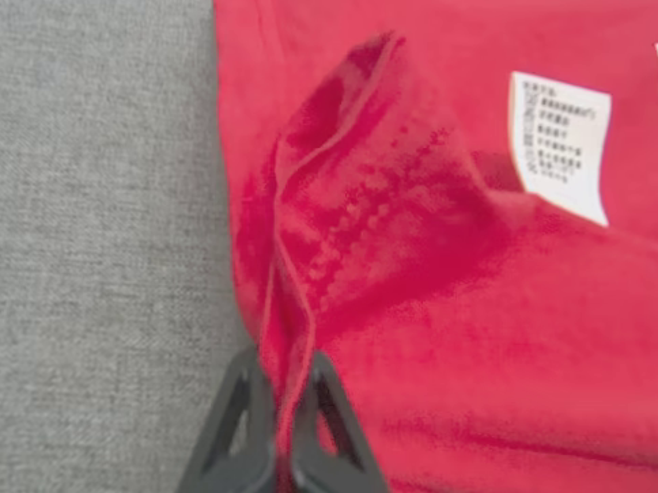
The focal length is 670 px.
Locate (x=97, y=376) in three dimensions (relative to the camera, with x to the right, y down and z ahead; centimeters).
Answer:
(-4.3, 2.4, 12.0)

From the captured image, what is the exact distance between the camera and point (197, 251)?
14.2 centimetres

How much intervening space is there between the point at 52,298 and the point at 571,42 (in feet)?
0.59

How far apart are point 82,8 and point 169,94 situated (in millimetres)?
41

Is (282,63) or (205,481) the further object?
(282,63)

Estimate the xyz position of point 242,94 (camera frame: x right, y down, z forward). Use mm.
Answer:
(-21, -37, 168)

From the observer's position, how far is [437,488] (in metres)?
0.12

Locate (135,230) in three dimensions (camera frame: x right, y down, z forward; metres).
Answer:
(-0.041, -0.003, 0.142)

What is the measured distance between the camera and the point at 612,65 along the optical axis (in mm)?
223

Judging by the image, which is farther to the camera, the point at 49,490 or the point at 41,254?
the point at 41,254

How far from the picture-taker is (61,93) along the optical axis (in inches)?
6.41

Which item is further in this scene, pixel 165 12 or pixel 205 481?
pixel 165 12

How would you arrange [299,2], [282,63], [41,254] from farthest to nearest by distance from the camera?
[299,2] > [282,63] > [41,254]

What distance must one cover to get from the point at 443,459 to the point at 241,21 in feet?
0.43

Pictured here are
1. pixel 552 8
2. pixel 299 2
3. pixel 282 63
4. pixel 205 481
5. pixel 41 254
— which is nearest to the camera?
pixel 205 481

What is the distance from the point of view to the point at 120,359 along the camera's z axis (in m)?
0.12

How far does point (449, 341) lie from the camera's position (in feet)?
0.44

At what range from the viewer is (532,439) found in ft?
0.42

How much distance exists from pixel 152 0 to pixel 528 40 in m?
0.12

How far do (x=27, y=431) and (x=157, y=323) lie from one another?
31 millimetres

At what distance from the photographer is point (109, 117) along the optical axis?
0.528 feet

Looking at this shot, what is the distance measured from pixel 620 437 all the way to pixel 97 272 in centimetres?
11.0

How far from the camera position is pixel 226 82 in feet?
0.56
